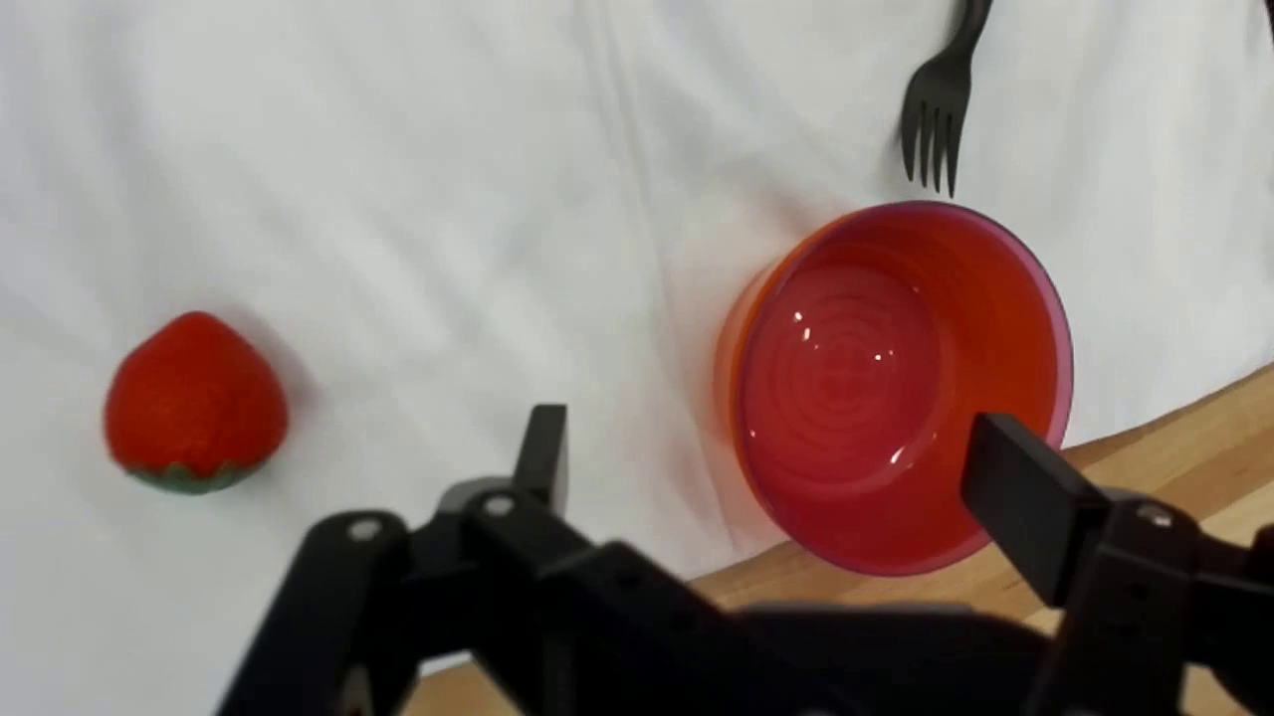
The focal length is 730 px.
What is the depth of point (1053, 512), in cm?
12.8
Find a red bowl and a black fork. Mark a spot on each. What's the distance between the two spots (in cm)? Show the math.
Red bowl: at (904, 334), depth ≈ 28.5 cm
Black fork: at (936, 102), depth ≈ 27.4 cm
Difference across the image ≈ 8.7 cm
Depth difference = 28.5 − 27.4 = 1.1 cm
Distance = √(difference across the image² + depth difference²) = √(8.7² + 1.1²) = 8.8 cm
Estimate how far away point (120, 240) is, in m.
0.218
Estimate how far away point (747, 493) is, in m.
0.280
